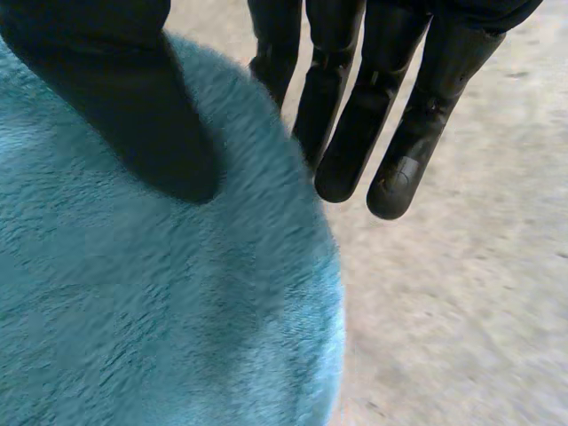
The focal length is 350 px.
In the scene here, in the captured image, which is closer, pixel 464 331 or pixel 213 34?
pixel 464 331

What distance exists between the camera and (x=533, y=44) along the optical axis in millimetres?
468

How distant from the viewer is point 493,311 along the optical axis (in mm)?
475

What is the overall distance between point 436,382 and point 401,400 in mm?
57

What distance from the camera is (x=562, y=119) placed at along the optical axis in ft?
1.493

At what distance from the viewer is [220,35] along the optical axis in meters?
0.630

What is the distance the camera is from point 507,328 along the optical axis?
0.469 meters

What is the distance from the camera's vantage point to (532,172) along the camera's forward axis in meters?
0.464

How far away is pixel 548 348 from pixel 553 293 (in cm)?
7.2

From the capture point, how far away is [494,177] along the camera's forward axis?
47.9 centimetres

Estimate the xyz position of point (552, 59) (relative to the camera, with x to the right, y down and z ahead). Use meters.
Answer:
(0.361, -0.200, 0.461)

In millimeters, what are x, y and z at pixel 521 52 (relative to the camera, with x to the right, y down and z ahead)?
(329, -215, 473)

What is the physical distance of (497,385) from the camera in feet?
1.543

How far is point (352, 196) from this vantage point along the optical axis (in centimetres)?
54.3

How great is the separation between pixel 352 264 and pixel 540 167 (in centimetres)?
28.5

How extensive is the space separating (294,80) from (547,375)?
0.556 meters

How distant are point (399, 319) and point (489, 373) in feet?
0.434

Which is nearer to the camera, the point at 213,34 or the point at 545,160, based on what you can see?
the point at 545,160

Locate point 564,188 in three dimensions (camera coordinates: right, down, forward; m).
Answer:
(0.370, -0.028, 0.452)

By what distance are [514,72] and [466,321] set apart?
1.151 feet

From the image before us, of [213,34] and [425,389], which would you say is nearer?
[425,389]
